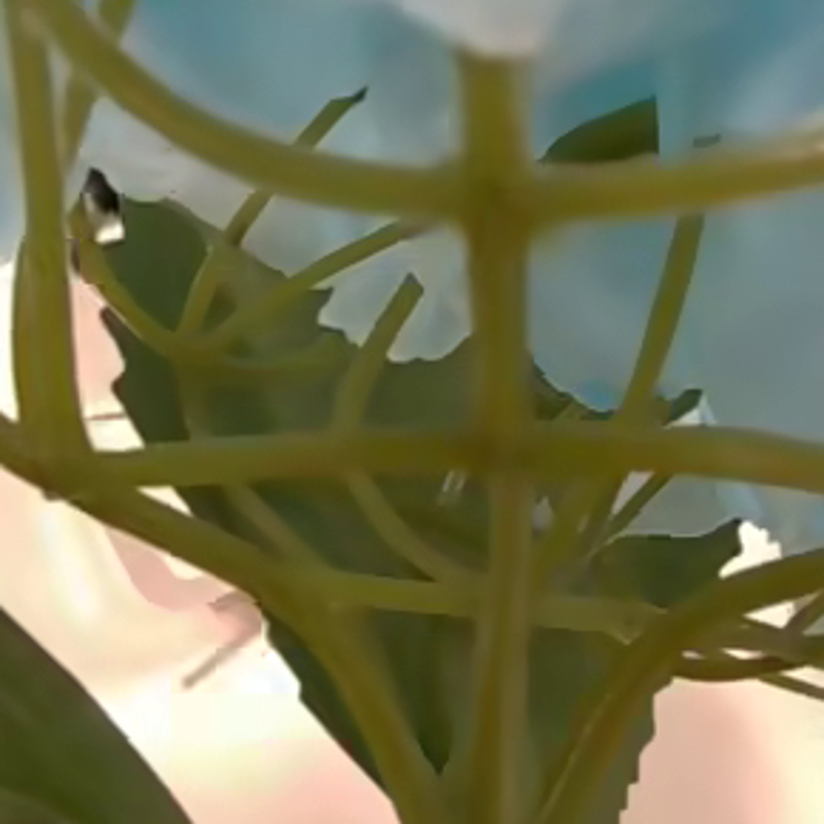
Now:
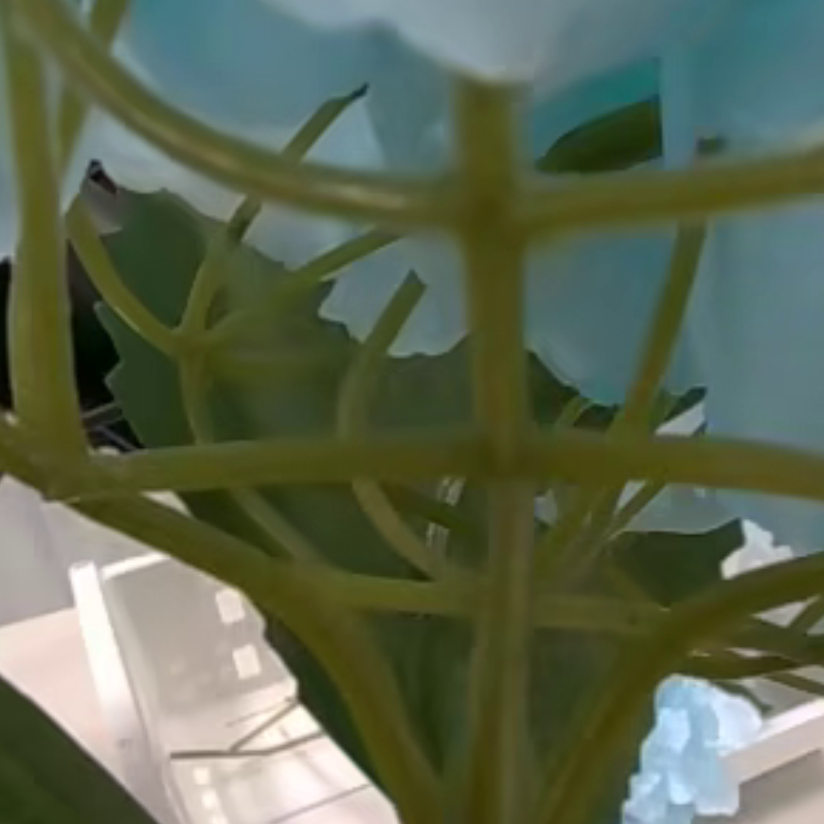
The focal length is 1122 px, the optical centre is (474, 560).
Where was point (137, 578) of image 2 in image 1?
hidden
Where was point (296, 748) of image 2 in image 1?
hidden
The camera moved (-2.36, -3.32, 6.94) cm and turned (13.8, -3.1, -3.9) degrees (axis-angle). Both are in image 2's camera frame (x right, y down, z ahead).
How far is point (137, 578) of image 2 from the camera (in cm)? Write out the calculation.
Match in image 1: hidden, so can't triangulate
Depth by eye: about 66.3 cm
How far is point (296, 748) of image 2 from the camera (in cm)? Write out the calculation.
Match in image 1: hidden, so can't triangulate
Depth by eye: about 65.2 cm
